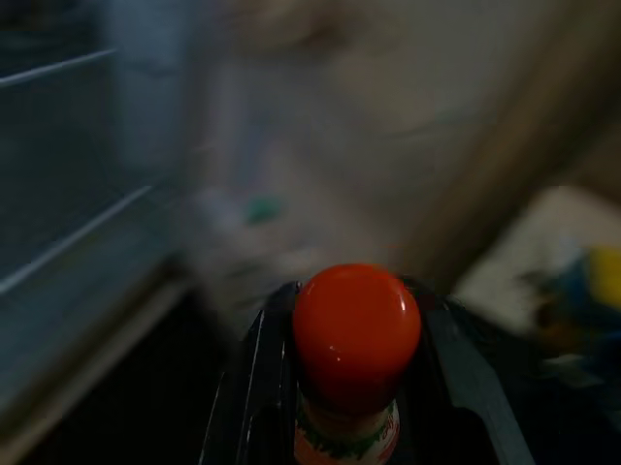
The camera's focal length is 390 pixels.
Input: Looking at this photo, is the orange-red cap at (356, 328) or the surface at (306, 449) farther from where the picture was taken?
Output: The surface at (306, 449).
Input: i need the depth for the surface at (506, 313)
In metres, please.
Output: 1.035 m.
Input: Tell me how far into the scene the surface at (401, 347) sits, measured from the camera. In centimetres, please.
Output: 7.2 cm.
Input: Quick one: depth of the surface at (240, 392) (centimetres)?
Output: 6.7 cm.
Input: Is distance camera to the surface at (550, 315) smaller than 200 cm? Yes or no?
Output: Yes.
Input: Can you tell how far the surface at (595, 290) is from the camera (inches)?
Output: 35.6 in.
